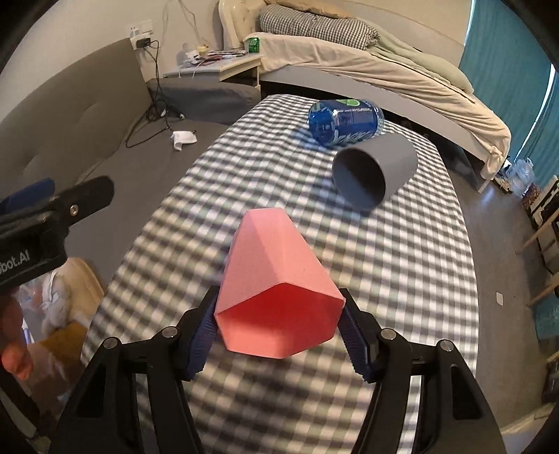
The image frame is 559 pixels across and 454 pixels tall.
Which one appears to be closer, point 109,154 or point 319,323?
point 319,323

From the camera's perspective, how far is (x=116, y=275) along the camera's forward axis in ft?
0.555

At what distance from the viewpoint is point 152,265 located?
18.0 cm

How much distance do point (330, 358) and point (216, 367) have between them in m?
0.088

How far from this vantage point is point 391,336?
0.069m

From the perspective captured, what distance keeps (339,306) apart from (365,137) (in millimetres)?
304

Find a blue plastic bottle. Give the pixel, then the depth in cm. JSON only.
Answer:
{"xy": [346, 121], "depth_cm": 26.1}

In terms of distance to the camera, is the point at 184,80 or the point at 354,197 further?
the point at 184,80

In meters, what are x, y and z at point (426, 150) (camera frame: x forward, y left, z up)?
(0.342, -0.302, 0.172)

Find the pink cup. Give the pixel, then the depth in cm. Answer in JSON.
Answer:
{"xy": [276, 279], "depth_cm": 8.7}

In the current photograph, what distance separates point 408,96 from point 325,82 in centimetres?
53.5

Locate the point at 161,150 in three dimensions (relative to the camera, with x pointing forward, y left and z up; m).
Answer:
(0.614, 0.401, 0.286)

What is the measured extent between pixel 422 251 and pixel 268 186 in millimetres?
194

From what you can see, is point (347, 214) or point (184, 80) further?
point (184, 80)

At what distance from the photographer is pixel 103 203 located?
0.093m

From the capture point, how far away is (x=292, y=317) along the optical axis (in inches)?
3.58

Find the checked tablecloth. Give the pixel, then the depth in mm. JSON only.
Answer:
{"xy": [402, 279], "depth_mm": 185}

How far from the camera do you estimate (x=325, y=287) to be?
93mm

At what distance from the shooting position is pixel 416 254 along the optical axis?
20.3 cm

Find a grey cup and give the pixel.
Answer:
(377, 171)

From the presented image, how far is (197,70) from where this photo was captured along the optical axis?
2.519 feet
